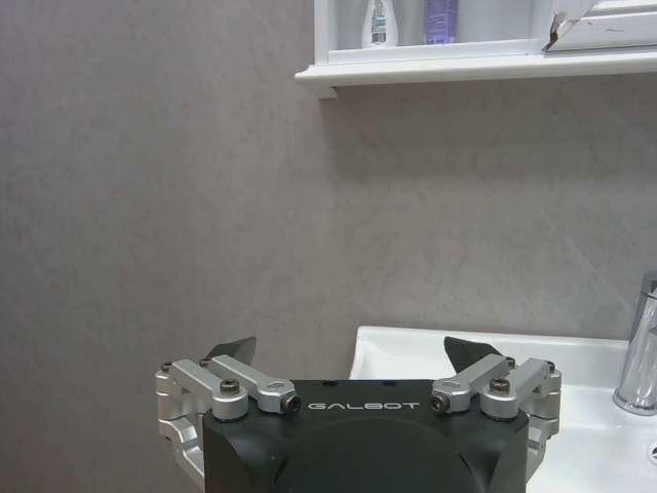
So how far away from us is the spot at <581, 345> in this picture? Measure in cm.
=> 60.5cm
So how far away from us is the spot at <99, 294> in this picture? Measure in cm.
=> 80.1cm
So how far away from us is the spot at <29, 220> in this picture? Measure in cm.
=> 79.9cm
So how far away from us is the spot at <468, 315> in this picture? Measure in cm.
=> 65.6cm
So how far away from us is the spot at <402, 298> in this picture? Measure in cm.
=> 67.3cm
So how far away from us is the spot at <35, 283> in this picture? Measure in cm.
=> 82.8cm
